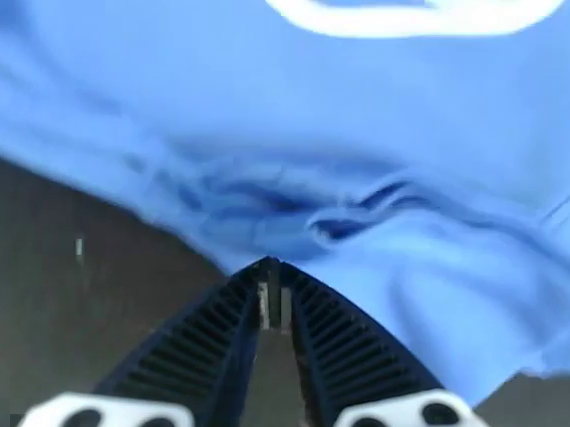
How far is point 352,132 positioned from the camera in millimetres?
138

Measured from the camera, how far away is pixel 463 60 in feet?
0.420

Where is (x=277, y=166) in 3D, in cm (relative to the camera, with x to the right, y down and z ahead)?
(-0.2, -1.5, 14.3)

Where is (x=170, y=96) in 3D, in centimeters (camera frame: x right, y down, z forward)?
(-3.4, -3.5, 13.4)

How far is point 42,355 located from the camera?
0.224 metres

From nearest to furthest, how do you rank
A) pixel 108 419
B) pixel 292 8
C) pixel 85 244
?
pixel 108 419 → pixel 292 8 → pixel 85 244

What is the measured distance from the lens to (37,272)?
0.192m

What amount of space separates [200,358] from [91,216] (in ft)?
0.335

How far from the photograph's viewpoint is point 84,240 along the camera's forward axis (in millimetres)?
180

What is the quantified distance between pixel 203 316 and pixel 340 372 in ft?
0.112

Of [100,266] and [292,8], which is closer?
[292,8]

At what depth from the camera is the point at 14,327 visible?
21.3cm

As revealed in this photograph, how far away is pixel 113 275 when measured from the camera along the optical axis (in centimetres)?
18.9

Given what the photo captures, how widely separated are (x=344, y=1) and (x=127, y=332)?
0.166 meters

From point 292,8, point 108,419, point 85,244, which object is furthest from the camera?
point 85,244

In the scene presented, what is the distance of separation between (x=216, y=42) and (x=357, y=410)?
0.099 metres

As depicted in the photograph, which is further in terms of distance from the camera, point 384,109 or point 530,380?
point 530,380

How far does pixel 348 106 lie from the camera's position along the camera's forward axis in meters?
0.134

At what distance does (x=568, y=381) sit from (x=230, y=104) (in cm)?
19.2

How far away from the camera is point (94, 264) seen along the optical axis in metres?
0.186

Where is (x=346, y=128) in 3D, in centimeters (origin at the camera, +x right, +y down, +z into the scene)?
(1.9, -2.6, 13.7)

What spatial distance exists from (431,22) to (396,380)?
0.097 m

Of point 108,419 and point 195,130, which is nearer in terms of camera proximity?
point 108,419
